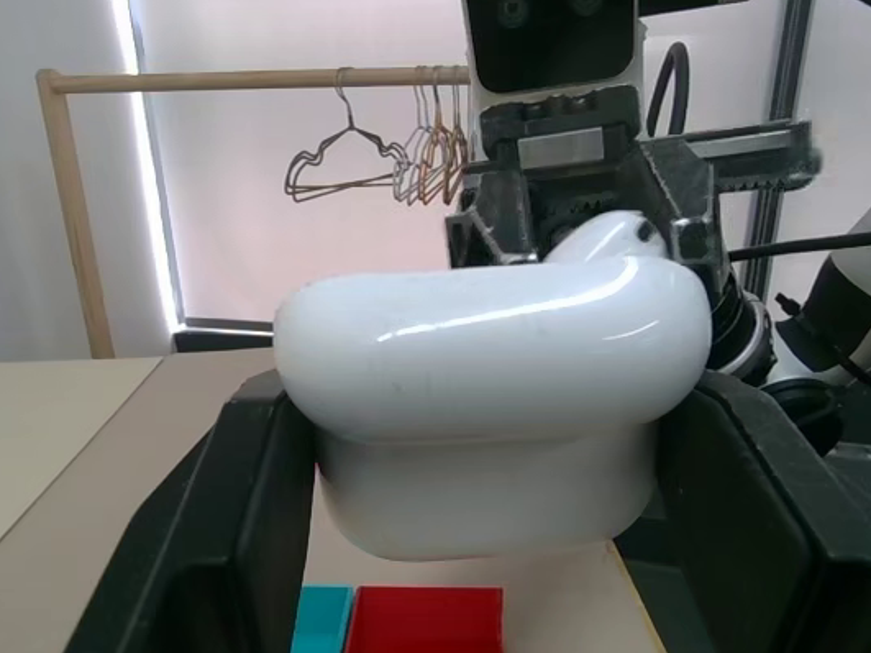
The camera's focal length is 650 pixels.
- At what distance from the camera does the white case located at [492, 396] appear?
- About 2.9 in.
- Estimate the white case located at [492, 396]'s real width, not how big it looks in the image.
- About 1.8 in.
